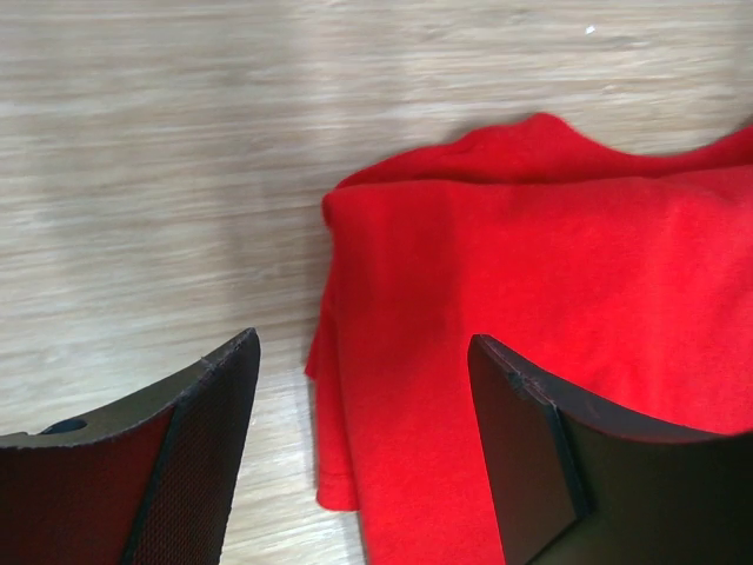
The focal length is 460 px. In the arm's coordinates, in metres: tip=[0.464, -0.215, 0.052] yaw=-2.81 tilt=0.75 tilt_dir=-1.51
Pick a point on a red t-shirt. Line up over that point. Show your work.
Red t-shirt: pixel (565, 306)
Going straight down, the gripper lands at: (358, 331)
Offset right in the image ≈ 0.076 m
Offset up in the image ≈ 0.007 m
Image right, in the arm's axes = (cos(yaw), sin(yaw)) = (cos(-2.81), sin(-2.81)) = (-0.946, -0.326)
Image up, in the arm's axes = (-sin(yaw), cos(yaw)) = (0.326, -0.946)
Move = offset right × image right + offset up × image up = 0.076 × (-0.946, -0.326) + 0.007 × (0.326, -0.946) = (-0.070, -0.031) m
Goal = tip + move = (0.464, -0.215) + (-0.070, -0.031) = (0.394, -0.246) m
Length of the move = √((-0.070)² + (-0.031)²) = 0.077 m
Lined up already (within 0.02 m)? 0.077 ≥ 0.02, so no
